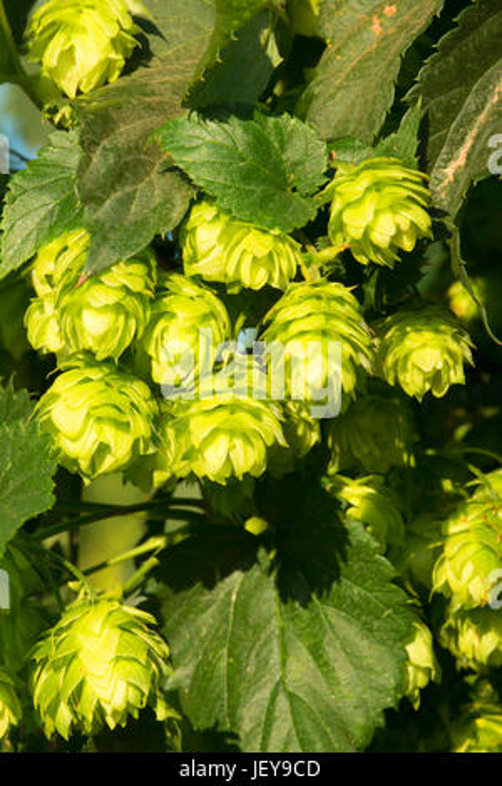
**open gripper how much for the green leaf @ (285, 629)? In m, please. Just the number.**
0.077

**Quick check: how far is the twining stem @ (124, 512) from the hop cone @ (97, 668)? In m, please. Just the number.**
0.084

**the hop cone @ (97, 668), width
In m, please. Just the number.**
0.037

